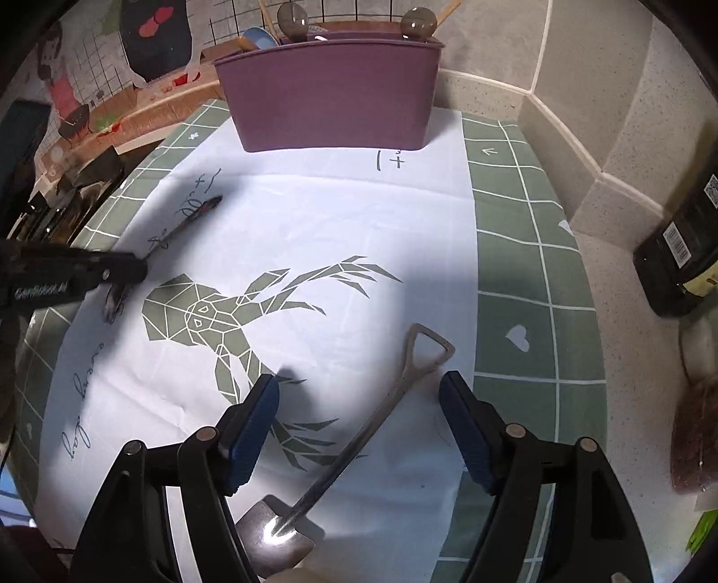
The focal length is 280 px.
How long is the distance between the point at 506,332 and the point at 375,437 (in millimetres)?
86

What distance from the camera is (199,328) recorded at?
0.458 ft

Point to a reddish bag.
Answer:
(695,440)

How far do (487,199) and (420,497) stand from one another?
0.651 feet

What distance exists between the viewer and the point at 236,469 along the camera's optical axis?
65 millimetres

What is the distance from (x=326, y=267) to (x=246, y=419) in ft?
0.32

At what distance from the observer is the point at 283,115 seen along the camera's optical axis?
0.633 feet

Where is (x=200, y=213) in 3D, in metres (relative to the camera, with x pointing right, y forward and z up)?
(-0.126, 0.187, 0.073)

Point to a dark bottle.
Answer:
[682, 250]

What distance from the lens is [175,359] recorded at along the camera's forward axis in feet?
0.42

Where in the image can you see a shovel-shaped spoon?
(390, 398)

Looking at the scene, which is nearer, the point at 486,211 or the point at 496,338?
the point at 496,338

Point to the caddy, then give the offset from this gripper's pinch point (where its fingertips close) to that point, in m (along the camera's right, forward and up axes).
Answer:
(332, 98), offset (-0.022, 0.049, 0.204)

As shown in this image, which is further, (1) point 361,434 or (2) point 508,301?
(2) point 508,301

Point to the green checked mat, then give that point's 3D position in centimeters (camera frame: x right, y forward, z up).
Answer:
[515, 224], at (11.3, 16.9, 5.8)

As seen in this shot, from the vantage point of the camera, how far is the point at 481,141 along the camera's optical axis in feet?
0.75

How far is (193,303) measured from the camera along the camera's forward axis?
0.483 feet

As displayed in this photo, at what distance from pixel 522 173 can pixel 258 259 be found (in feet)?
0.75

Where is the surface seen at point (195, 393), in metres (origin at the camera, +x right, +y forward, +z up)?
(-0.085, 0.121, -0.047)

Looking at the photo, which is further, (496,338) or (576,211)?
(576,211)

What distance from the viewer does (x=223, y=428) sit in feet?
0.25

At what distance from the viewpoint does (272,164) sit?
0.21 meters
